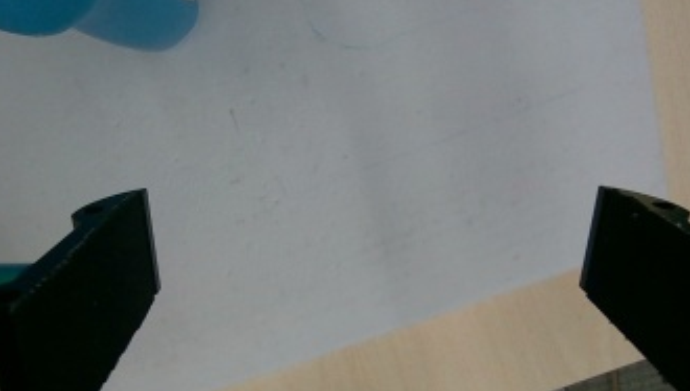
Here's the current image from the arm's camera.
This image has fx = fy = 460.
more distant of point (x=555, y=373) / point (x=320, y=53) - point (x=555, y=373)
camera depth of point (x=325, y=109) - 28.5 centimeters
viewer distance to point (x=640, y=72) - 30.2 centimeters
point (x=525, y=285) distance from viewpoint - 33.8 centimeters
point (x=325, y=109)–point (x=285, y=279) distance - 11.9 centimeters
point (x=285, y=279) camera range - 31.4 centimeters
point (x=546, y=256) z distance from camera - 33.4 centimeters
